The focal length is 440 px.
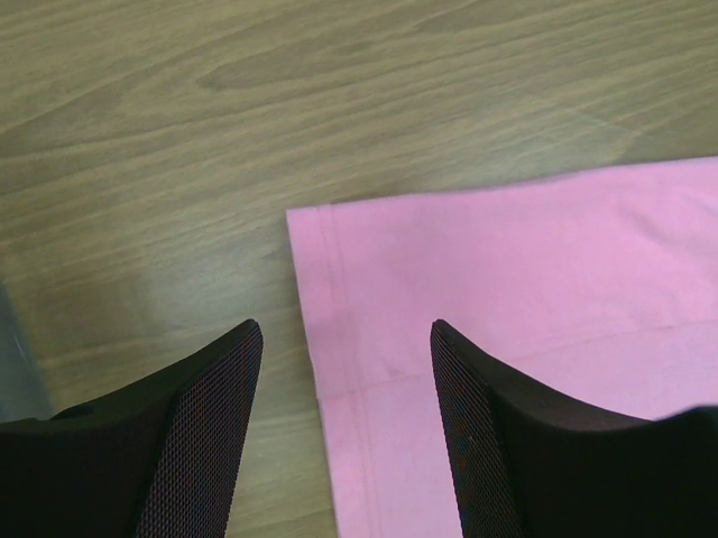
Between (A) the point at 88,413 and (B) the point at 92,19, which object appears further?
(B) the point at 92,19

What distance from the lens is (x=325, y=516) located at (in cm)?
24.4

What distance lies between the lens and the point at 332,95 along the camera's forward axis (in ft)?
0.737

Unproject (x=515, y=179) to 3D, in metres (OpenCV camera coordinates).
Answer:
(0.081, -0.051, 0.232)

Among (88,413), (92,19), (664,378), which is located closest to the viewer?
(88,413)

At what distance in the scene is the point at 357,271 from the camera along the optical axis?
0.758ft

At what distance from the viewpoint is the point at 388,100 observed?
22.6 centimetres

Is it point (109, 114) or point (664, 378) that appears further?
point (664, 378)

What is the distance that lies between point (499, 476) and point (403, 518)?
0.675ft

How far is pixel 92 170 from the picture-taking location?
222mm

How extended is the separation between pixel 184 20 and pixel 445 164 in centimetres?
15.1

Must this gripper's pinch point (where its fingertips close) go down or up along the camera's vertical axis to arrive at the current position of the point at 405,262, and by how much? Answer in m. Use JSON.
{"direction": "up", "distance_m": 0.023}

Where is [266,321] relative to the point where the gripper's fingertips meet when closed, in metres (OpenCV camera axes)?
(-0.045, 0.008, 0.083)

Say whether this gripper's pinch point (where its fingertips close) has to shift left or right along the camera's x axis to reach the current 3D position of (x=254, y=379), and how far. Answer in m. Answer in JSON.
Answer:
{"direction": "left", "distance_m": 0.027}

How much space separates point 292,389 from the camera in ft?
0.775

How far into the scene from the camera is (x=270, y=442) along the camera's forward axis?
0.238 m

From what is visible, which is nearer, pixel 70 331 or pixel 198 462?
pixel 198 462

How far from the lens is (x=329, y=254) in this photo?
0.230 m

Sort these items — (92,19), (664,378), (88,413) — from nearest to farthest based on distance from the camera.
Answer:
1. (88,413)
2. (92,19)
3. (664,378)

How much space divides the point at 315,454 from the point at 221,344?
0.485 feet

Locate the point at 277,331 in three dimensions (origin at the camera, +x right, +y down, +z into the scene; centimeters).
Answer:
(-4.5, 3.0, 23.3)

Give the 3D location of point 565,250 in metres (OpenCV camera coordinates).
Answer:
(0.109, -0.013, 0.235)

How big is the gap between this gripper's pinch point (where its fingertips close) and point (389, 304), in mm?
86

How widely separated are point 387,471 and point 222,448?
163mm

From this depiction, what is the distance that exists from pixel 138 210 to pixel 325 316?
0.111m

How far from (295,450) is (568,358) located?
0.520ft

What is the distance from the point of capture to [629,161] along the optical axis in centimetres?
23.4
